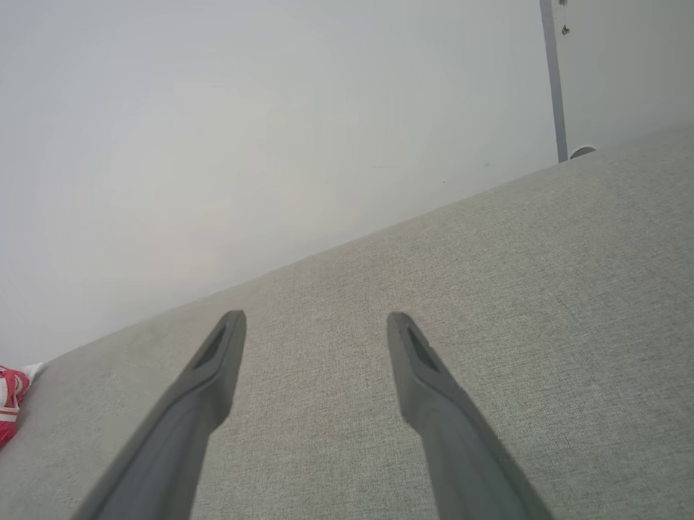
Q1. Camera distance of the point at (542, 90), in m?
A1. 0.514 m

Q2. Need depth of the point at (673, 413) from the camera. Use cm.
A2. 17.3 cm

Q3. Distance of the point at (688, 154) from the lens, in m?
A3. 0.325 m

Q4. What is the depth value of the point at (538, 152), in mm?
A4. 558 mm

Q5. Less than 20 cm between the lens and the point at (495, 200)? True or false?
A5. false

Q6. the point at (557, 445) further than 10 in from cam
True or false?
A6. false

